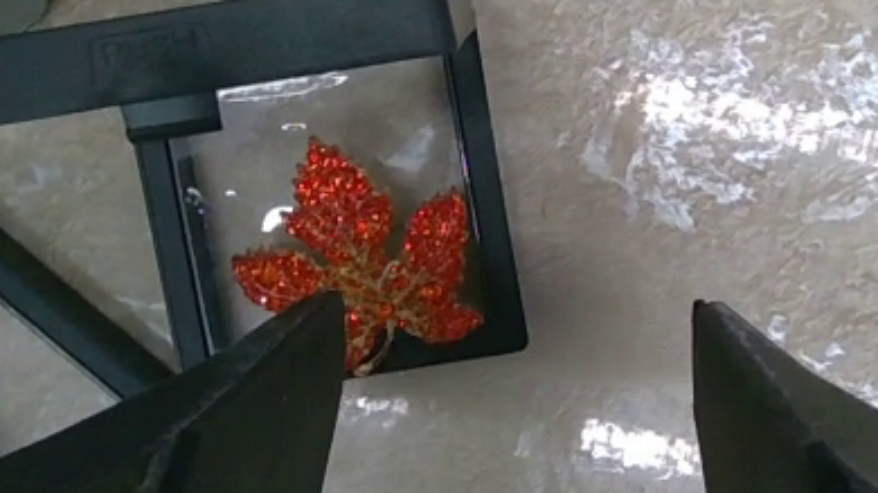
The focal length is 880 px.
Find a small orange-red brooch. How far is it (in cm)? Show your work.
Pixel: (341, 221)
Endpoints: (295, 210), (474, 327)
Span in the image = sqrt((474 - 295)^2 + (327 - 210)^2) = 214 px
True span: about 4.1 cm
Distance from the camera = focal length * true span / span in the image = 880 * 4.1 / 214 = 16.9 cm
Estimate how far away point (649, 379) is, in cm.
18.7
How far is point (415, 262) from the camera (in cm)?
16.9
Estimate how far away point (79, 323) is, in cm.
17.4
